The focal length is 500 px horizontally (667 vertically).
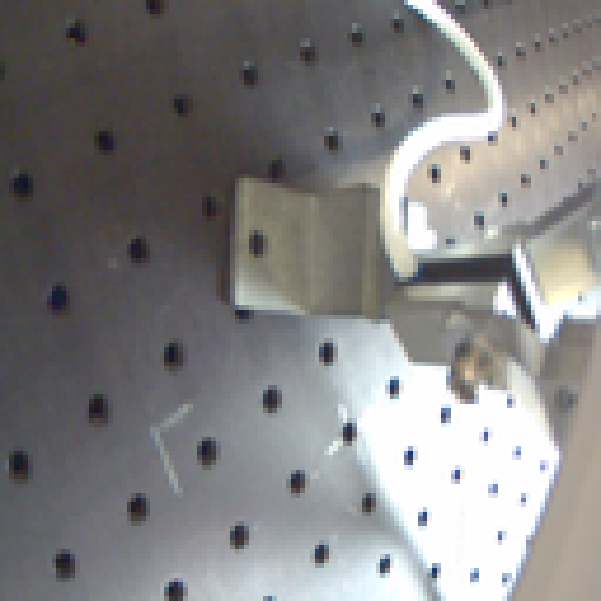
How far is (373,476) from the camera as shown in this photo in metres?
0.183

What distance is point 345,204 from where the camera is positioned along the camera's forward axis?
0.147m

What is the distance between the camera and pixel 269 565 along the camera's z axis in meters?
0.157

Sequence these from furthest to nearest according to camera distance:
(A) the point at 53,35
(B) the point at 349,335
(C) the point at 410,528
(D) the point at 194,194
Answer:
(C) the point at 410,528 → (B) the point at 349,335 → (D) the point at 194,194 → (A) the point at 53,35

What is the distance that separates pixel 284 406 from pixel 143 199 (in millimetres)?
66

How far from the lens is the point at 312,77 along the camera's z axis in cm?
16.3

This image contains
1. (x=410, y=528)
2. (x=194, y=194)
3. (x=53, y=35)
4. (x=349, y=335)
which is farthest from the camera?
(x=410, y=528)

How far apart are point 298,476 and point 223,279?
5.9 cm

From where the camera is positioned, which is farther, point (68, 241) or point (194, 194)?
point (194, 194)

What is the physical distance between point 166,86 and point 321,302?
6.8 cm

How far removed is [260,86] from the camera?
5.95 inches

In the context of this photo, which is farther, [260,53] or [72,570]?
[260,53]

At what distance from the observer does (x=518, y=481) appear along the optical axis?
0.248 metres

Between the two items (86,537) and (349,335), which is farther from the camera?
(349,335)

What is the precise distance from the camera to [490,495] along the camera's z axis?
0.768 feet

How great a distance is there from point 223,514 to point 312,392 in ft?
0.141

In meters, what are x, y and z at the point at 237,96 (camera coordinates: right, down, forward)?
(-0.021, -0.048, 0.147)

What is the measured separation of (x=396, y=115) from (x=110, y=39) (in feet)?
0.362

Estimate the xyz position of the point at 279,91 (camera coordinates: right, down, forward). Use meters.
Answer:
(-0.008, -0.052, 0.155)

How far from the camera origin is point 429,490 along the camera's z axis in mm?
202

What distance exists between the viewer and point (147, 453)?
133 mm

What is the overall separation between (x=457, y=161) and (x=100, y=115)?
0.151 meters

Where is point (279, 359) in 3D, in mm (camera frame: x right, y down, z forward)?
(-8, 13, 158)
